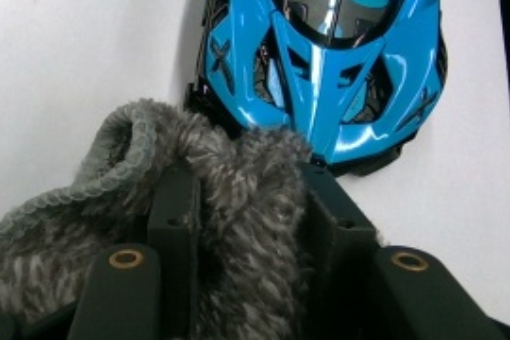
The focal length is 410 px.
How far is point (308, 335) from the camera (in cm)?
8.0
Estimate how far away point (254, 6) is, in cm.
10.9
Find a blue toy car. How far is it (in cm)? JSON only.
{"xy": [323, 57], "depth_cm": 10.9}
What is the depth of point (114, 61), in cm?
12.4
